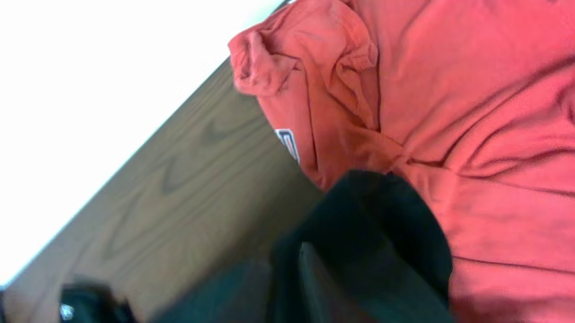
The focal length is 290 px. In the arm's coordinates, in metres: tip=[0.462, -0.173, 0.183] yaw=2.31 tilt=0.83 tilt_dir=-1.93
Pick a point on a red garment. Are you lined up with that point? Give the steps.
Red garment: at (418, 89)
Going straight down, the gripper lands at: (377, 255)
Error right in the image ≈ 0.047 m
Error up in the image ≈ 0.138 m
Image right, in the arm's axes = (cos(yaw), sin(yaw)) = (cos(2.31), sin(2.31)) = (-0.674, 0.739)
Image up, in the arm's axes = (-sin(yaw), cos(yaw)) = (-0.739, -0.674)
Move = error right × image right + error up × image up = 0.047 × (-0.674, 0.739) + 0.138 × (-0.739, -0.674) = (-0.134, -0.058) m
Goal = tip + move = (0.462, -0.173) + (-0.134, -0.058) = (0.328, -0.231) m
Distance to move = √((-0.134)² + (-0.058)²) = 0.146 m
Lined up (within 0.02 m)? 0.146 ≥ 0.02, so no
